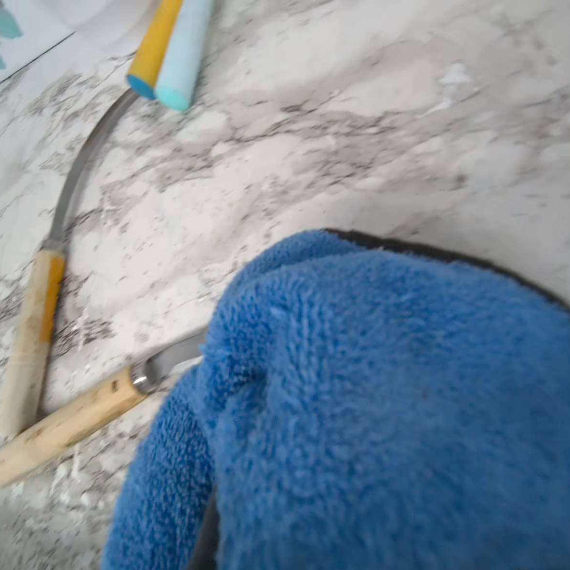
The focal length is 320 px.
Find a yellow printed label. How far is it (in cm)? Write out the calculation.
Location: (56, 268)
Edges: (45, 342), (57, 255)
Size in pixels = √((57 - 45)² + (342 - 255)²) = 88 px
Physical size ≈ 6.3 cm
Distance from the camera = focal length · physical size / size in pixels = 320 · 6.3 / 88 = 22.9 cm
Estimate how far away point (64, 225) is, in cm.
28.0
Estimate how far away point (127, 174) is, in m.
0.257
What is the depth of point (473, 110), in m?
0.146
